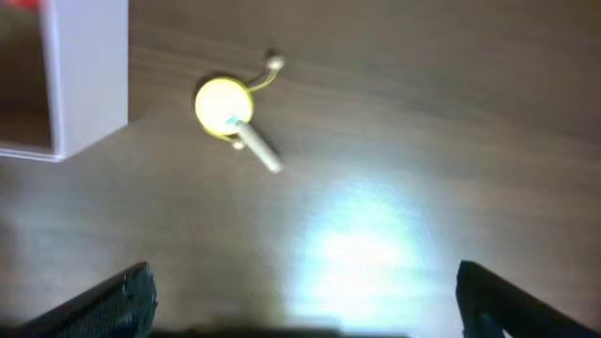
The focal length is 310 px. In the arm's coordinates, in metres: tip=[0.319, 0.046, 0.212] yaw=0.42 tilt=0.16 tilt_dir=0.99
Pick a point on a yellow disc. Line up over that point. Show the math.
Yellow disc: at (223, 103)
Spot straight below the gripper: (268, 128)
Error right in the image ≈ -0.041 m
Error up in the image ≈ 0.026 m
Image right, in the arm's axes = (cos(yaw), sin(yaw)) = (cos(0.42), sin(0.42)) = (0.913, 0.408)
Image up, in the arm's axes = (-sin(yaw), cos(yaw)) = (-0.408, 0.913)
Move = error right × image right + error up × image up = -0.041 × (0.913, 0.408) + 0.026 × (-0.408, 0.913) = (-0.048, 0.007) m
Goal = tip + move = (0.319, 0.046) + (-0.048, 0.007) = (0.271, 0.053) m
Distance to move = √((-0.048)² + 0.007²) = 0.049 m
Lined up already (within 0.02 m)? 0.049 ≥ 0.02, so no
